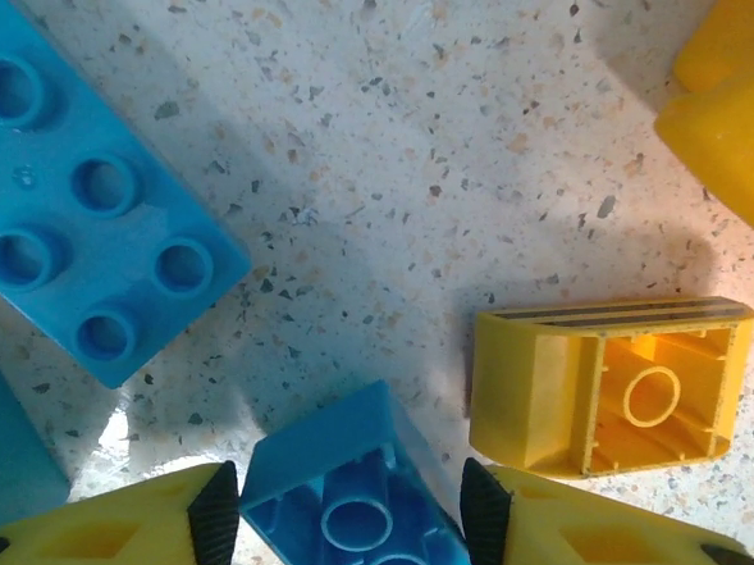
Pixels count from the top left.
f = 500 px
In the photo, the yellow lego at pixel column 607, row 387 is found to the right of the gripper.
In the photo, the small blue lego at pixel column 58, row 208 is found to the left of the gripper.
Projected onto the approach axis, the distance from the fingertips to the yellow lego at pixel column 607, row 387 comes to 1.8 cm.
